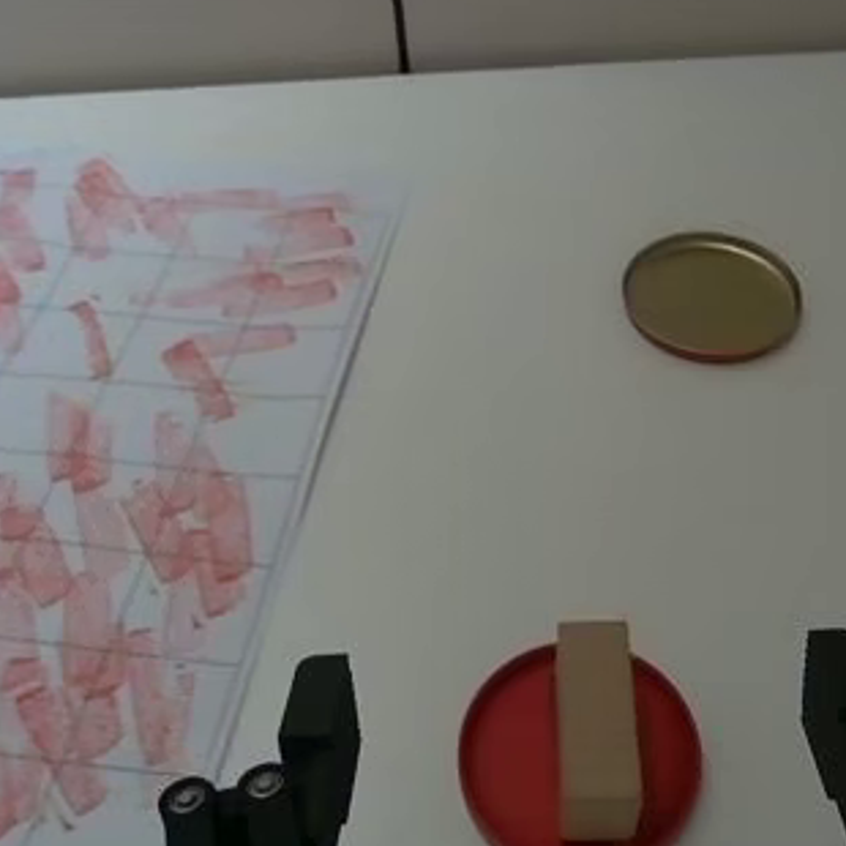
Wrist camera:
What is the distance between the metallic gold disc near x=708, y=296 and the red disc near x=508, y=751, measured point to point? approx. 18.2 cm
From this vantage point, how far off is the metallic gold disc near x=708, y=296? approx. 38.7 cm
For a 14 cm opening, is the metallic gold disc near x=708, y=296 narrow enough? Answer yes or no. yes
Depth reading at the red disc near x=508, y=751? approx. 27.7 cm
